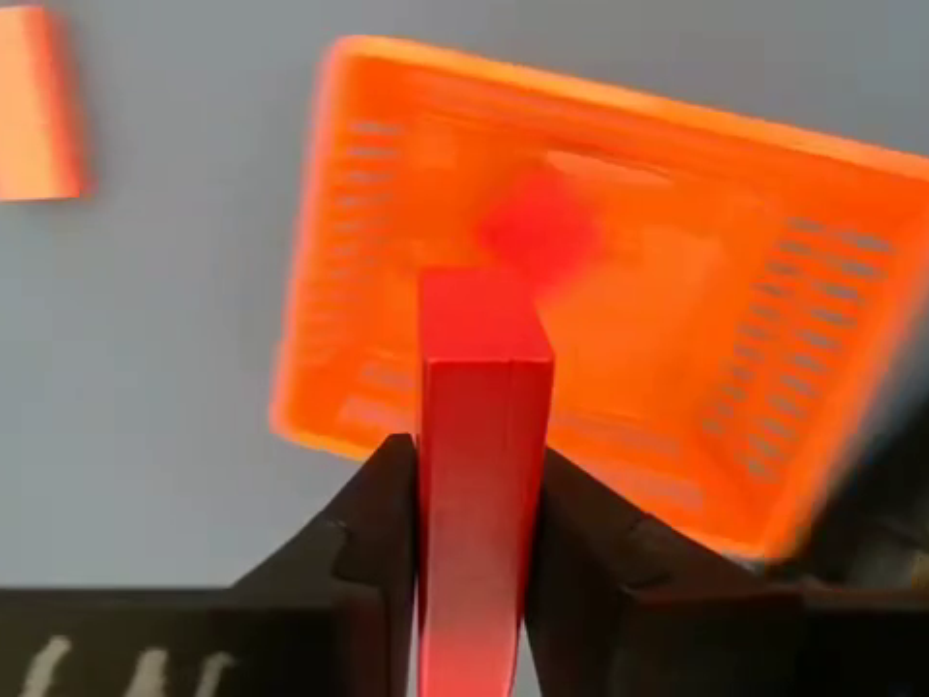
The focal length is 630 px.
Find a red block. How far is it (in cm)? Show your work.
Location: (484, 347)
Edge pixels: (421, 482), (539, 484)
Span in the image = sqrt((539 - 421)**2 + (484 - 482)**2) = 118 px
Real span ~ 1.4 cm
Distance = focal length * real span / span in the image = 630 * 1.4 / 118 = 7.5 cm
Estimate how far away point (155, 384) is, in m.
0.259
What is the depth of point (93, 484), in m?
0.282
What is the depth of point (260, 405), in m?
0.254
